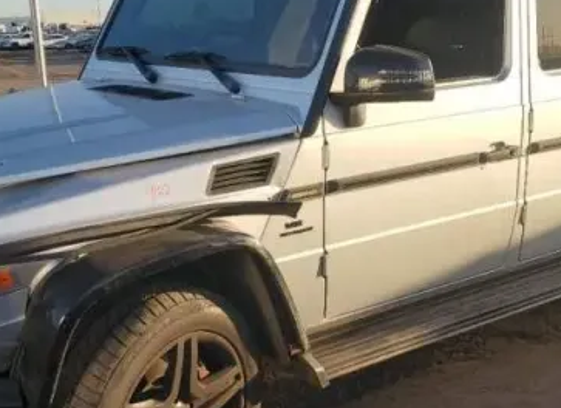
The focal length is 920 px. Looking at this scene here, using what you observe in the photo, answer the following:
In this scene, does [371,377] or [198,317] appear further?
[371,377]

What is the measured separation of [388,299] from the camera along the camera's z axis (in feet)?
12.9

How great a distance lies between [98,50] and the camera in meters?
4.59

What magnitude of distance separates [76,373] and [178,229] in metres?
0.60

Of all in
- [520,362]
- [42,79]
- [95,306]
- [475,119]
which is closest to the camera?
[95,306]

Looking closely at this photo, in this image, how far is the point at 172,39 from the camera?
13.8 feet

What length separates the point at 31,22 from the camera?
25.5 ft

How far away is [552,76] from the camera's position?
4391 mm

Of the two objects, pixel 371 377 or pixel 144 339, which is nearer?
pixel 144 339

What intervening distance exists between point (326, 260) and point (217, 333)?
2.10 ft

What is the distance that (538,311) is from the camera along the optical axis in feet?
18.1

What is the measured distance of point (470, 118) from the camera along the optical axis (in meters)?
4.02

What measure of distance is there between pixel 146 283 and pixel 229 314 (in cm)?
35

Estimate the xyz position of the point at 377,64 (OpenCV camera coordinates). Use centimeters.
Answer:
(35, -50, 335)

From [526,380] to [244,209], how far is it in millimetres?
2045

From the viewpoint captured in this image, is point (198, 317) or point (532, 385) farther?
point (532, 385)

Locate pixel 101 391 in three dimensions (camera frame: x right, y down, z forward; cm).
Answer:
(-57, 59, 286)

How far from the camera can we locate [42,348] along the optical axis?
2.71 m

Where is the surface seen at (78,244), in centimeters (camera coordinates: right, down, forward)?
(-64, 13, 288)

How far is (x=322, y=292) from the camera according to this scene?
12.0 ft

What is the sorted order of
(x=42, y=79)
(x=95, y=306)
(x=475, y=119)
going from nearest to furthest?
(x=95, y=306) → (x=475, y=119) → (x=42, y=79)

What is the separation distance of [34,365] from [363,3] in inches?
73.2

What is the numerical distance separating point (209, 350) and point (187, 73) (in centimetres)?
130
